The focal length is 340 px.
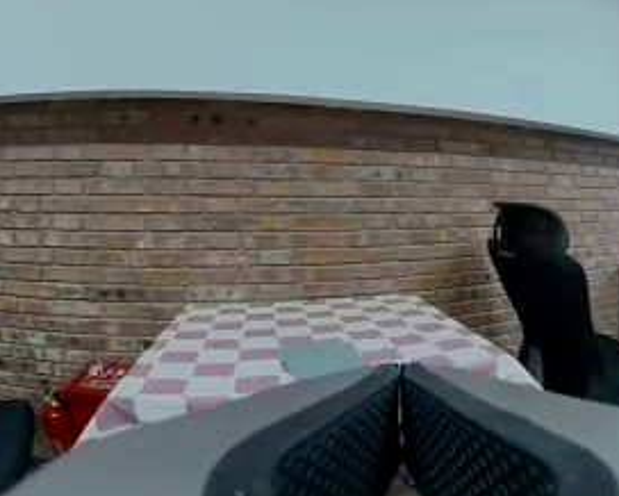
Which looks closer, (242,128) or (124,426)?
(124,426)

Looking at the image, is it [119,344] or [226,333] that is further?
[119,344]

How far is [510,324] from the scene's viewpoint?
1321 millimetres

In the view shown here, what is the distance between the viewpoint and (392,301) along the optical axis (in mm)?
1160

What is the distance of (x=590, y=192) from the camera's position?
1.301m

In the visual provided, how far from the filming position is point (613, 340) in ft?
3.828

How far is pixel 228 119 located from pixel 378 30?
1.957 ft

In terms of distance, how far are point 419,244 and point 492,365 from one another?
646mm

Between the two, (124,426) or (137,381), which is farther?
(137,381)

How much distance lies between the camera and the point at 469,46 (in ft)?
3.400

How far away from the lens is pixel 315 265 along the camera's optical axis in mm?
1216

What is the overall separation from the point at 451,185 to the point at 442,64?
463mm

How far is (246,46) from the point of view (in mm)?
984

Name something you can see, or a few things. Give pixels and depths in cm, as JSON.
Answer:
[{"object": "brick wall", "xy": [128, 215], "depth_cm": 114.9}]

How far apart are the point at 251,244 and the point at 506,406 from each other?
1.143m

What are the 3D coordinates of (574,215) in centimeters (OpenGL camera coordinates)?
(123.4, 12.5, -130.3)

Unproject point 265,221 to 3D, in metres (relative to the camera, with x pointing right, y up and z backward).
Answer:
(-0.151, 0.087, -1.186)

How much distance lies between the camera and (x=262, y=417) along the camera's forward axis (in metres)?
0.084
